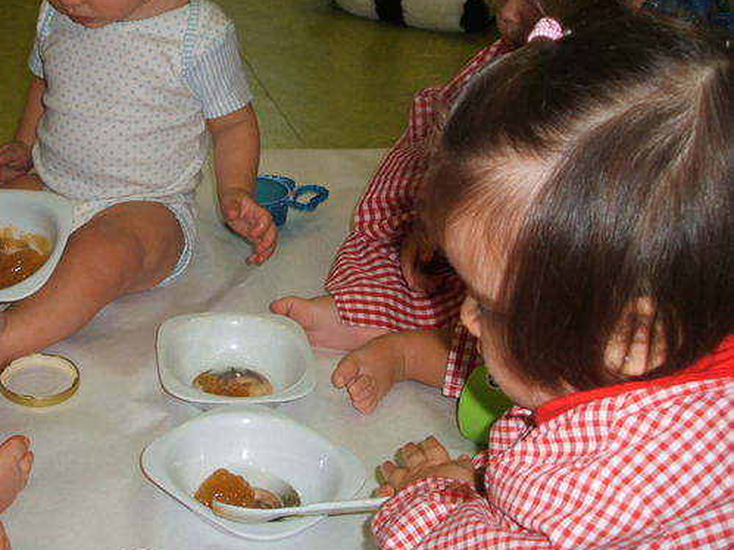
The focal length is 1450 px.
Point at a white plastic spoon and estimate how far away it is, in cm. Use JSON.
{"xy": [294, 511], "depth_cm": 103.9}
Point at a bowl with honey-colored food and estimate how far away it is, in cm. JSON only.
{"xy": [247, 463], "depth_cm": 113.8}
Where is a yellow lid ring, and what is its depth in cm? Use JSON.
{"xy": [38, 380], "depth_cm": 122.6}
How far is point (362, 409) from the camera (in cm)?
121.8
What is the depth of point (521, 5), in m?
1.235
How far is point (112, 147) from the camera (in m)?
1.378
